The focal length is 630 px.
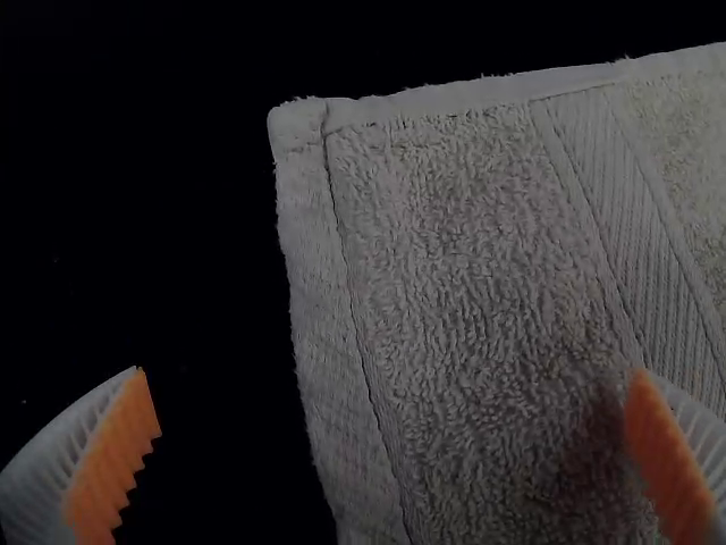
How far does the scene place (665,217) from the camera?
5.41 inches

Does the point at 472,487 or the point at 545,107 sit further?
the point at 545,107

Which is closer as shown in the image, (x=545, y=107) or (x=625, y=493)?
(x=625, y=493)

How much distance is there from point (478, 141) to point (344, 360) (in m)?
0.060

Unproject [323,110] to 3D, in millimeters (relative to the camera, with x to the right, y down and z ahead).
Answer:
(-17, -42, 145)

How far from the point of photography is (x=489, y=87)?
0.149m

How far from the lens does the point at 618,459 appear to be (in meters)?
0.117

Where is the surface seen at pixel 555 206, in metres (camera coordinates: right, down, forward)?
(0.036, -0.018, 0.138)

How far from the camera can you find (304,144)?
0.467 ft

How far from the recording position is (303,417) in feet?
0.392

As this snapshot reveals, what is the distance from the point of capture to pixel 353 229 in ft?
0.444

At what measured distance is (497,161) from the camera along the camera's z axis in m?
0.142

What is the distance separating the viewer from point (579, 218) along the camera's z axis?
0.450 ft

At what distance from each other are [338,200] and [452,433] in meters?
0.056

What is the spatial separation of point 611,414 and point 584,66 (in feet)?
0.303

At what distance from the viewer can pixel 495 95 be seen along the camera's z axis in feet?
0.488

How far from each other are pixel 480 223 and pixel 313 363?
0.047 metres

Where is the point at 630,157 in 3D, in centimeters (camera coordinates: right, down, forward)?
(5.8, -3.2, 14.4)
